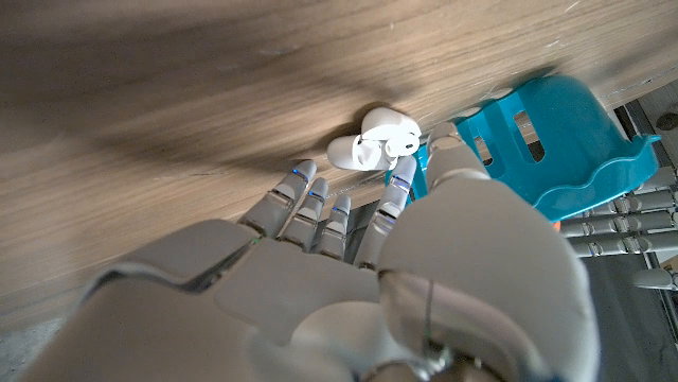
From the lens, the basket at pixel (x=551, y=139) is about 17.4 centimeters away.
Judging by eye, pixel (x=221, y=21) is 6.7 centimeters from the camera.
Comparing pixel (x=552, y=63) with pixel (x=192, y=88), the nearer to the camera is pixel (x=192, y=88).
